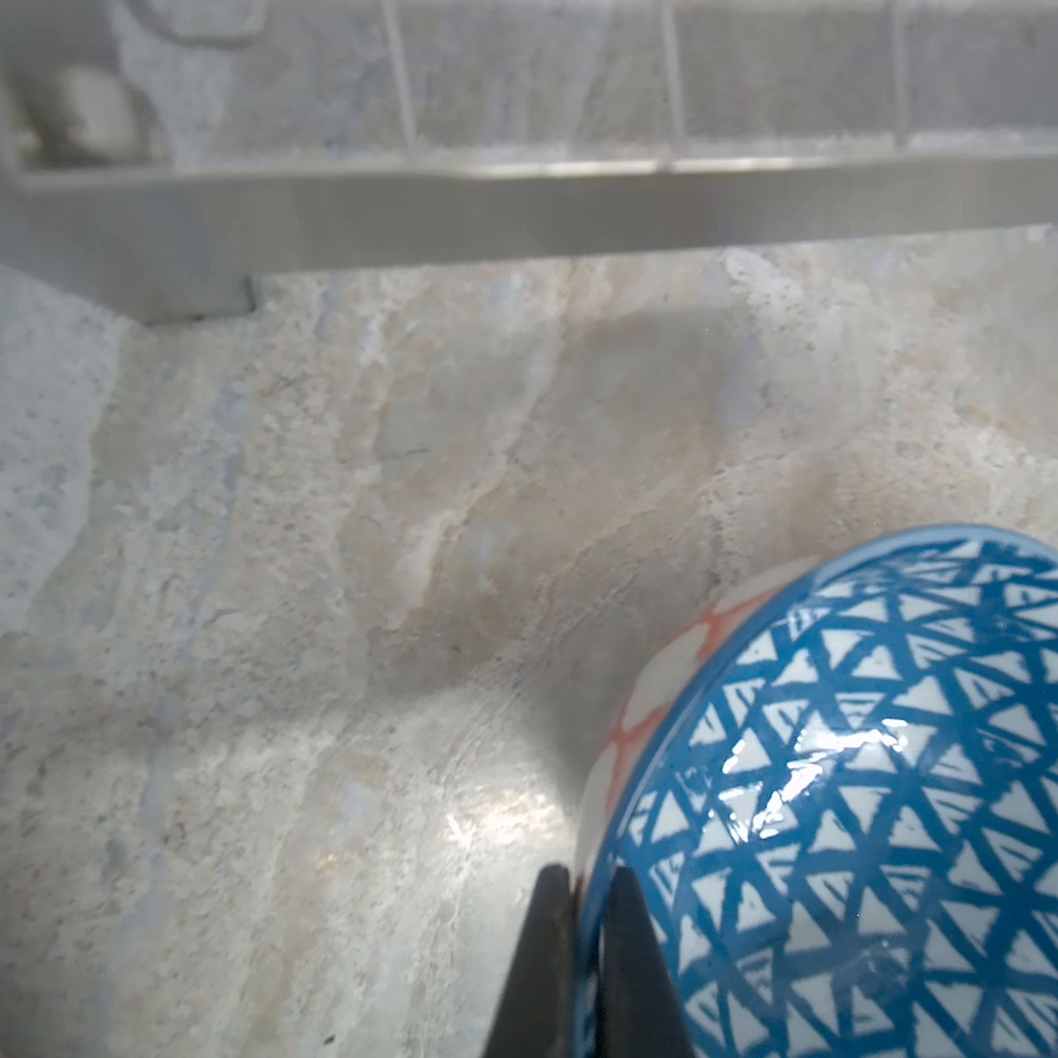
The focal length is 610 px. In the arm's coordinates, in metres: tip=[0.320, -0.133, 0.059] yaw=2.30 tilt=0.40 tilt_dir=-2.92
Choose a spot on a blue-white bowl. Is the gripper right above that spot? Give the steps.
Blue-white bowl: at (887, 815)
Spot straight below the gripper: (548, 753)
Gap right in the image: about 0.075 m
Gap up in the image: about -0.012 m
Image right, in the arm's axes = (cos(yaw), sin(yaw)) = (cos(2.30), sin(2.30)) = (-0.666, 0.746)
Image up, in the arm's axes = (-sin(yaw), cos(yaw)) = (-0.746, -0.666)
Move = gap right * image right + gap up * image up = 0.075 * (-0.666, 0.746) + (-0.012) * (-0.746, -0.666) = (-0.041, 0.064) m
New position = tip + move = (0.320, -0.133) + (-0.041, 0.064) = (0.279, -0.069) m
Distance to move = sqrt((-0.041)^2 + 0.064^2) = 0.076 m
Lined up (within 0.02 m)? 0.076 >= 0.02, so no
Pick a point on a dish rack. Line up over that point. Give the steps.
Dish rack: at (474, 124)
Spot straight below the gripper: (548, 753)
Gap right in the image: about -0.015 m
Gap up in the image: about 0.125 m
Image right, in the arm's axes = (cos(yaw), sin(yaw)) = (cos(2.30), sin(2.30)) = (-0.666, 0.746)
Image up, in the arm's axes = (-sin(yaw), cos(yaw)) = (-0.746, -0.666)
Move = gap right * image right + gap up * image up = -0.015 * (-0.666, 0.746) + 0.125 * (-0.746, -0.666) = (-0.083, -0.094) m
New position = tip + move = (0.320, -0.133) + (-0.083, -0.094) = (0.237, -0.227) m
Distance to move = sqrt((-0.083)^2 + (-0.094)^2) = 0.125 m
Lined up before moving (within 0.02 m)? 0.125 >= 0.02, so no
